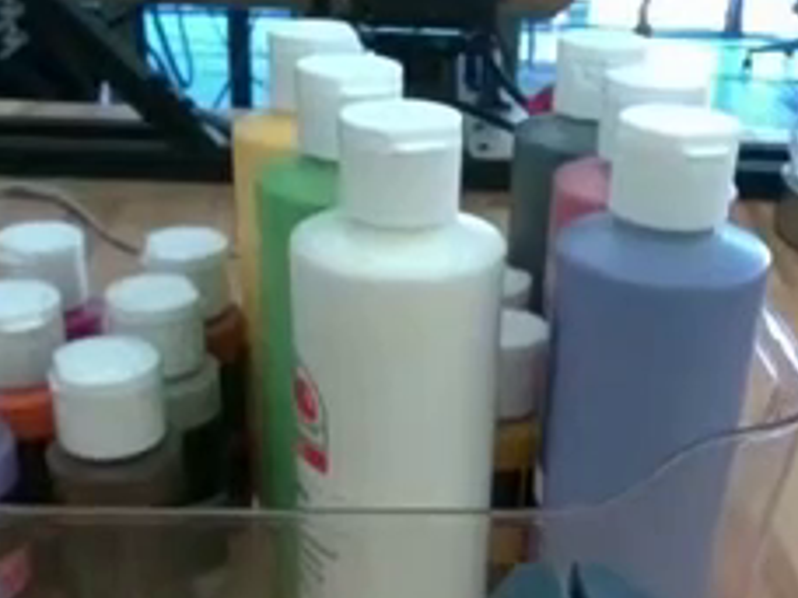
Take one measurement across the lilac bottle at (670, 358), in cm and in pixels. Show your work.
Physical size ≈ 4.4 cm
Edge pixels: (553, 338), (746, 372)
Apparent size = √((746 - 553)² + (372 - 338)²) = 196 px
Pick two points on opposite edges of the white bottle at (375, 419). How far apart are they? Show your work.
Physical size ≈ 4.5 cm
Edge pixels: (302, 419), (495, 419)
Apparent size = 495 - 302 = 193 px
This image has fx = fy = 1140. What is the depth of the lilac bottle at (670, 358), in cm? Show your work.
Distance from the camera = focal length · physical size / apparent size = 1140 · 4.4 / 196 = 25.6 cm
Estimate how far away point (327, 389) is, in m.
0.253
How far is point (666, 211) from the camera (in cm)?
24.6
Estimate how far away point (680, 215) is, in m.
0.246
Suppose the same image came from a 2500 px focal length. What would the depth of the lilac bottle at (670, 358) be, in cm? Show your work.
Distance from the camera = focal length · physical size / apparent size = 2500 · 4.4 / 196 = 56.1 cm
